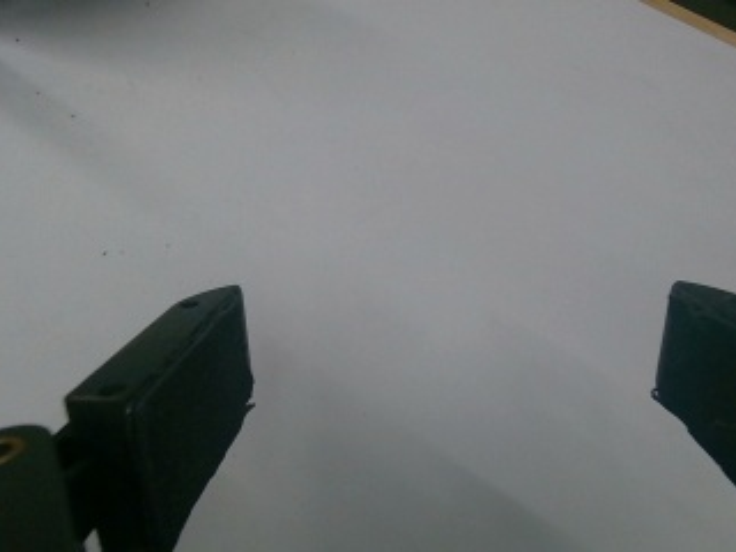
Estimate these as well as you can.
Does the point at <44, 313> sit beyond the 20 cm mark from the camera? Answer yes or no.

no

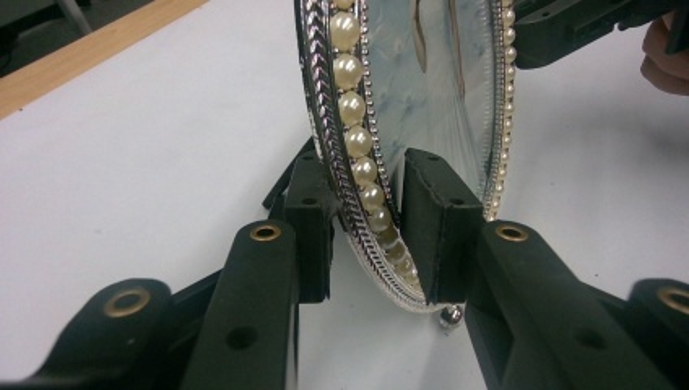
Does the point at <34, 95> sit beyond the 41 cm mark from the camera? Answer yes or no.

no

